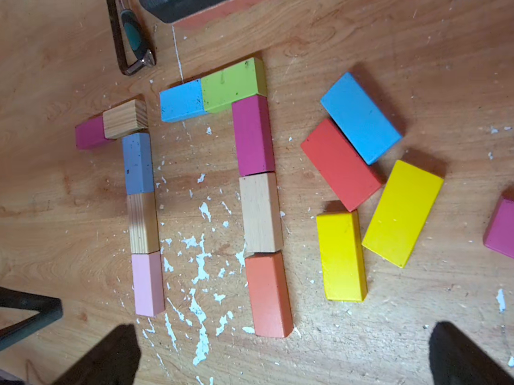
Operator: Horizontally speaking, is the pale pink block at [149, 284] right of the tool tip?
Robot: no
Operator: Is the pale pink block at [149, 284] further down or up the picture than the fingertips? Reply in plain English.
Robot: The pale pink block at [149, 284] is further up in the picture.
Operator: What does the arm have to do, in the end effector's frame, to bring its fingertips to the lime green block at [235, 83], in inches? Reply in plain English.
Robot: The hand-frame displacement from the fingertips to the lime green block at [235, 83] is 1.8in to the left, 1.0in up and 8.1in forward.
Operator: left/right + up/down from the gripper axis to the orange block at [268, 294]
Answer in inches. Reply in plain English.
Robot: The alignment correction needed for the orange block at [268, 294] in gripper coordinates is 0.6in to the left and 4.6in down.
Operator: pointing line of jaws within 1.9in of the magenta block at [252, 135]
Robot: yes
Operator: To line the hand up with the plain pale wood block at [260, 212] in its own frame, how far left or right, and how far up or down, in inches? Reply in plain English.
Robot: To line the gripper up with the plain pale wood block at [260, 212] in its own frame, it should move 0.9in to the left and 2.4in down.
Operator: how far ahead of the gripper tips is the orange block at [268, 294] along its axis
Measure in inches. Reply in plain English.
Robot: The approach depth from the fingertips to the orange block at [268, 294] is about 4.8in.
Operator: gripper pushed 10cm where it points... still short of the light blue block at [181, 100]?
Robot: yes
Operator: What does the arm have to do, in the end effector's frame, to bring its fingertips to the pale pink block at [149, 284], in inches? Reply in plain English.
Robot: Measured from the fingertips in the gripper's own frame, the pale pink block at [149, 284] lies 5.7in to the left, 6.4in down and 6.9in forward.
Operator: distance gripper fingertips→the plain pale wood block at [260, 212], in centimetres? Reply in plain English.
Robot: The straight-line distance between the gripper tips and the plain pale wood block at [260, 212] is 16.4cm.
